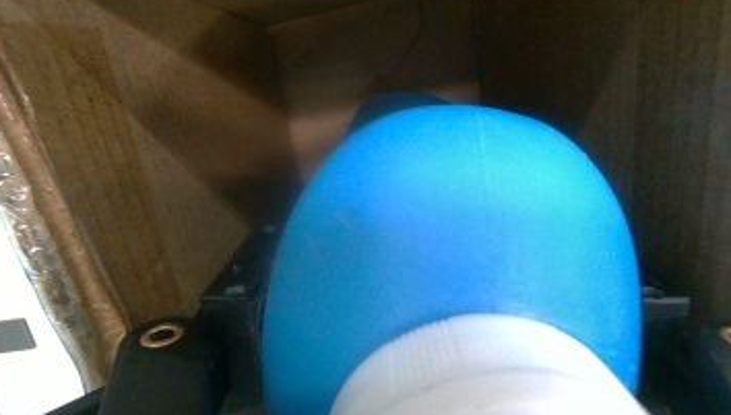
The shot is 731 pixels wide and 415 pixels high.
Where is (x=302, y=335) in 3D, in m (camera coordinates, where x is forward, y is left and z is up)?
(0.073, 0.010, -0.021)

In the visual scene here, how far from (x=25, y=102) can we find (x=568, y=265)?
0.08m

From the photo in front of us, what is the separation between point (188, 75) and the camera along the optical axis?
0.387ft

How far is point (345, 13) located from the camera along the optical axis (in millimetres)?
207

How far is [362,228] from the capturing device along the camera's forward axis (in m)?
0.07

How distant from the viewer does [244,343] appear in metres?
0.08

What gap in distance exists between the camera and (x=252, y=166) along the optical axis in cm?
16.1

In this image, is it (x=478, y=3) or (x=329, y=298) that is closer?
(x=329, y=298)

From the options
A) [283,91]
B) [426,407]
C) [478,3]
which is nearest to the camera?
[426,407]

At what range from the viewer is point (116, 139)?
0.273 feet

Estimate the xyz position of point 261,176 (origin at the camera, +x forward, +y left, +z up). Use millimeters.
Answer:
(168, 39, 11)

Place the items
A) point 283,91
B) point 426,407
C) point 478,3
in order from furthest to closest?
1. point 283,91
2. point 478,3
3. point 426,407

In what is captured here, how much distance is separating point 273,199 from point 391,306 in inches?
4.75

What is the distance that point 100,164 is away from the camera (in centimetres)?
7.8

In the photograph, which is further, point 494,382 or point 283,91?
point 283,91

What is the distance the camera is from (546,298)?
68 mm

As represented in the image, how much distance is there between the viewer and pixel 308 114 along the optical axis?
0.22 meters

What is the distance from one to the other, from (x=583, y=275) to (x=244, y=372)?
6.1 centimetres

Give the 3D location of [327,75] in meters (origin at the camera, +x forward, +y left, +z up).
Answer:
(0.214, 0.018, 0.062)

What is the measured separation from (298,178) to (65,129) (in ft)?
0.50

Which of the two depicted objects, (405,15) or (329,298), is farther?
(405,15)

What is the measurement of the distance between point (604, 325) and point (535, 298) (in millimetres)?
14
